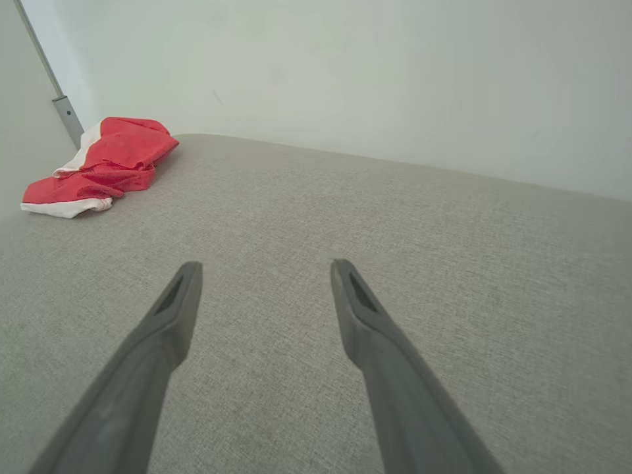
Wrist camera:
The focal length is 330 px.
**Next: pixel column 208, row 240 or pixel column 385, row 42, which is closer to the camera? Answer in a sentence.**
Pixel column 208, row 240 is the nearer one.

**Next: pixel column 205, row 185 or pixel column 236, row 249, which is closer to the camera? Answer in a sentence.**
Pixel column 236, row 249 is the nearer one.

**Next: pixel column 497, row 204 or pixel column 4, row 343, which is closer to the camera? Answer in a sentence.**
Pixel column 4, row 343 is the nearer one.

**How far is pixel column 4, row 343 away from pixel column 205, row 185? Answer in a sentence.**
It's about 24.5 cm.

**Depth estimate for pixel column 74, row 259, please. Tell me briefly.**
28.7 cm or so.

